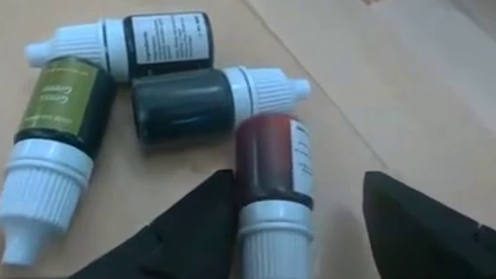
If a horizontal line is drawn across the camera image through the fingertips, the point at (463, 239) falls below it.
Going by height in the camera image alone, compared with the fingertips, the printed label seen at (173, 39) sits higher.
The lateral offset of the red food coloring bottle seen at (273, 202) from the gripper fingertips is 0.007 metres to the left.
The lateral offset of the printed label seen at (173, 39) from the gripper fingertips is 0.032 metres to the left.
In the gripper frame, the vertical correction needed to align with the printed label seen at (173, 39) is 0.035 metres up.
